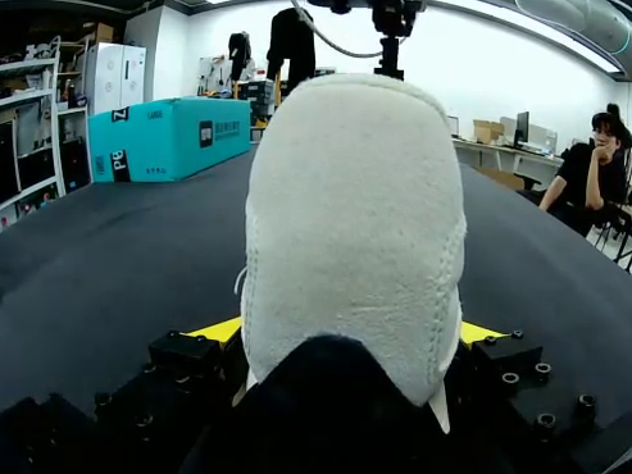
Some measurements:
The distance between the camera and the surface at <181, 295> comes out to 0.17 meters.
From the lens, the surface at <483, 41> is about 2.21 meters away.
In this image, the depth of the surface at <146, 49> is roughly 2.34 meters.
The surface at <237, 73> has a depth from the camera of 2.26 meters.
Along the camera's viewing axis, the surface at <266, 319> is 0.07 meters out.
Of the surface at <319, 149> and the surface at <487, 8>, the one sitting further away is the surface at <487, 8>.
